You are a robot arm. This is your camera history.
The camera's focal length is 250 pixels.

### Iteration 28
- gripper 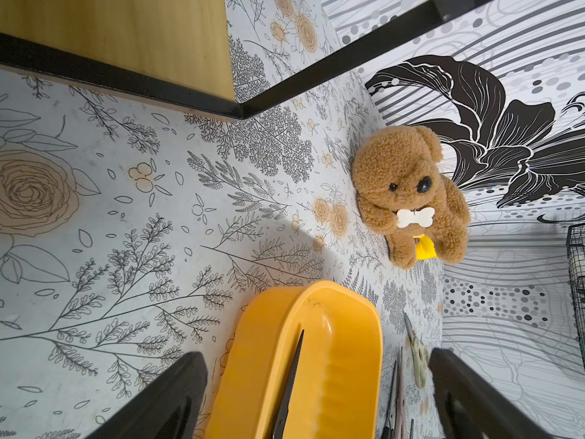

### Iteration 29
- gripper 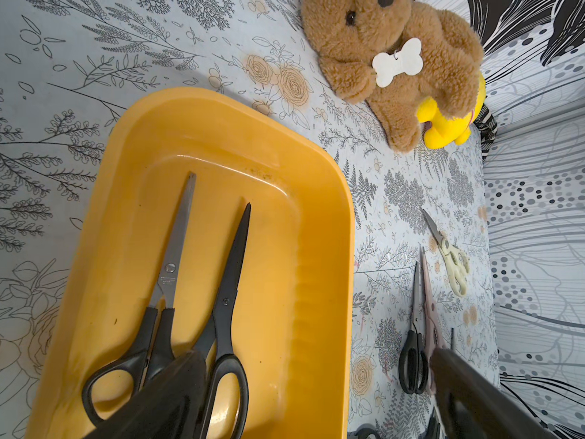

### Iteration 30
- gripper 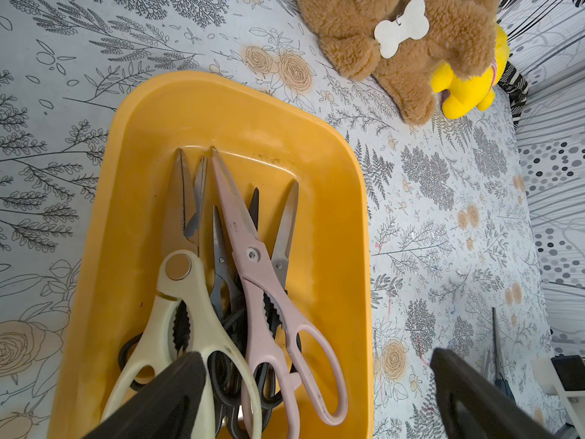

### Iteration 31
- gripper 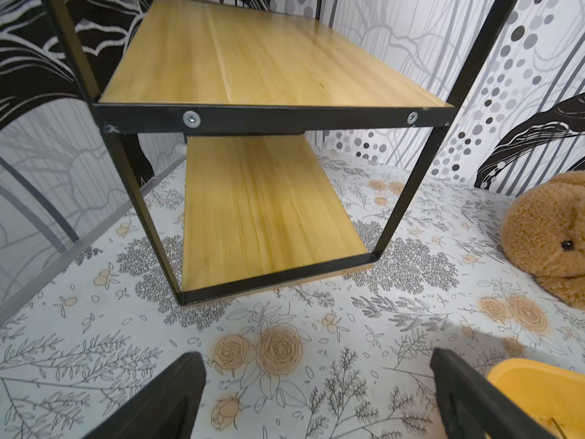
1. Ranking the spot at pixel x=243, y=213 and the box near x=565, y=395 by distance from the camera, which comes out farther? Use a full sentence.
Between the spot at pixel x=243, y=213 and the box near x=565, y=395, the one lying at greater depth is the spot at pixel x=243, y=213.
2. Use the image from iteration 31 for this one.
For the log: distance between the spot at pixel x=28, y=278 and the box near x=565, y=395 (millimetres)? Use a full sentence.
The Euclidean distance from the spot at pixel x=28, y=278 to the box near x=565, y=395 measures 478 millimetres.
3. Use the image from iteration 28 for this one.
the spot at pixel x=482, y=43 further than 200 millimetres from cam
yes
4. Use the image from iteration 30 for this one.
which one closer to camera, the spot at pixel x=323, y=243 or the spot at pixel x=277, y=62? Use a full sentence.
Comparing how far the spot at pixel x=323, y=243 and the spot at pixel x=277, y=62 are from the camera, the nearer is the spot at pixel x=323, y=243.
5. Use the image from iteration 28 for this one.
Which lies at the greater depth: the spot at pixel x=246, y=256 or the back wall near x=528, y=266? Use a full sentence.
Between the spot at pixel x=246, y=256 and the back wall near x=528, y=266, the one lying at greater depth is the back wall near x=528, y=266.
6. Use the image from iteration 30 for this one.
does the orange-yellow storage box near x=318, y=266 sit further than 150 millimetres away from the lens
yes
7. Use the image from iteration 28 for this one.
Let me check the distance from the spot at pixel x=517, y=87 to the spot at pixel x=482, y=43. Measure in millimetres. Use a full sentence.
Taking depth into account, the spot at pixel x=517, y=87 and the spot at pixel x=482, y=43 are 104 millimetres apart.
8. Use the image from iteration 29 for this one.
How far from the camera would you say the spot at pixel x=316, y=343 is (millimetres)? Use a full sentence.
The spot at pixel x=316, y=343 appears at a camera distance of 204 millimetres.
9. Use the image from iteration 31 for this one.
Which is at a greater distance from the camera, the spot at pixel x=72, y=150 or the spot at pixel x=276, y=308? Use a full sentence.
Depth comparison of the spot at pixel x=72, y=150 and the spot at pixel x=276, y=308: the farther is the spot at pixel x=72, y=150.
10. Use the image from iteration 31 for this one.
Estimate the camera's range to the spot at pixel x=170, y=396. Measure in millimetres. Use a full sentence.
Measured from the camera, the spot at pixel x=170, y=396 is 85 millimetres away.
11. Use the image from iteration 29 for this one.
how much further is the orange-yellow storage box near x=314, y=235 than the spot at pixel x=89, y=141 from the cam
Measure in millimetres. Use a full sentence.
The camera's distance to the orange-yellow storage box near x=314, y=235 is greater than its distance to the spot at pixel x=89, y=141 by 62 millimetres.
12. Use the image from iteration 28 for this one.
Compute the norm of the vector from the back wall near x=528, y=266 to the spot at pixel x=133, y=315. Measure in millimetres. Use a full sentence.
A straight line from the back wall near x=528, y=266 to the spot at pixel x=133, y=315 would be 983 millimetres long.
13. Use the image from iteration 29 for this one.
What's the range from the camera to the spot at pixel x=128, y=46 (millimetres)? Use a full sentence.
The estimated depth of the spot at pixel x=128, y=46 from the camera is 187 millimetres.
